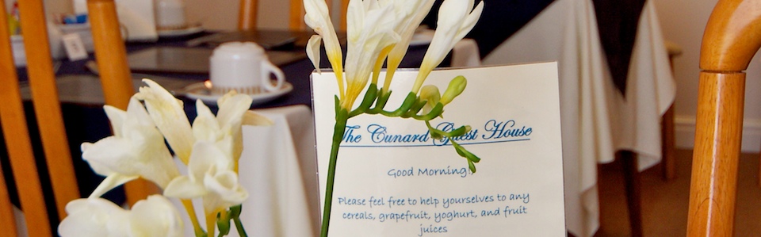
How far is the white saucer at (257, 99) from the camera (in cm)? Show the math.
Edge pixels: (181, 92), (291, 92)
Physical span ≈ 15.2 cm
Span in the image = 291 - 181 = 110 px
Focal length ≈ 750 px
Depth = focal length * physical span / span in the image = 750 * 15.2 / 110 = 103.6 cm
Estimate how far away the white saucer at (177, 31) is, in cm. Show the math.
Edge pixels: (157, 34), (204, 30)
Physical span ≈ 10.9 cm
Span in the image = sqrt((204 - 157)^2 + (34 - 30)^2) = 47 px
Depth = focal length * physical span / span in the image = 750 * 10.9 / 47 = 173.9 cm
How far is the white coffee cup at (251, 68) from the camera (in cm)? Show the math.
Edge pixels: (209, 74), (284, 74)
Physical span ≈ 10.7 cm
Span in the image = 284 - 209 = 75 px
Depth = focal length * physical span / span in the image = 750 * 10.7 / 75 = 107.0 cm
